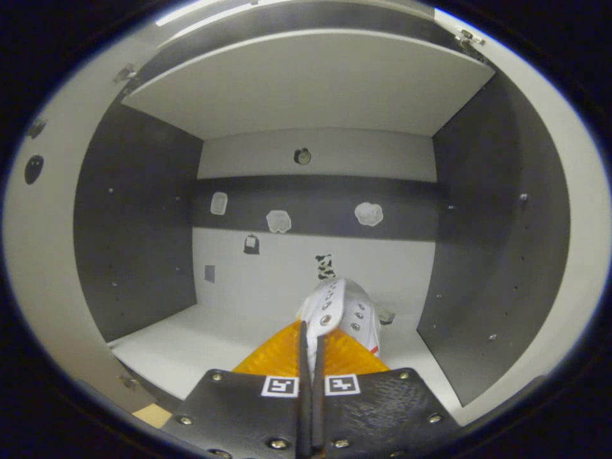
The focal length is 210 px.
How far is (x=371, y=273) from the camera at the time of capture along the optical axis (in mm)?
354

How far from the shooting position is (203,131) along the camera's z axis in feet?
1.150

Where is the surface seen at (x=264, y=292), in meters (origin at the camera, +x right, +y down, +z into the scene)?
(-0.086, 0.146, 0.391)

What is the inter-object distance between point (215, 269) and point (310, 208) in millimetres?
254

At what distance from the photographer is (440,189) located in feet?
1.018

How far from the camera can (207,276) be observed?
0.411m

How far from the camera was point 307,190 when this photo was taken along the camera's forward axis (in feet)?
1.188

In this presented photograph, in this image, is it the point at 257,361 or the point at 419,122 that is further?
the point at 419,122

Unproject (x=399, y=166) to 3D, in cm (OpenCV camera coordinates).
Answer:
(17.2, -13.5, 33.4)

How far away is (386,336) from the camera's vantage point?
13.01 inches

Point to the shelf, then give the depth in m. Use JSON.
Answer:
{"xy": [199, 344], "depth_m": 0.258}

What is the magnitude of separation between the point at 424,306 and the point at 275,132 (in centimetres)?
49.9

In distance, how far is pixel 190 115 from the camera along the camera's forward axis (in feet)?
0.888

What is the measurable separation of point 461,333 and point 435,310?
0.339 feet

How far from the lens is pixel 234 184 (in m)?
0.384

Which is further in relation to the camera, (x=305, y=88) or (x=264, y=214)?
(x=264, y=214)

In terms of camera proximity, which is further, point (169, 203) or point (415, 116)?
point (169, 203)

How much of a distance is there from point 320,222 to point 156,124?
38.1 centimetres
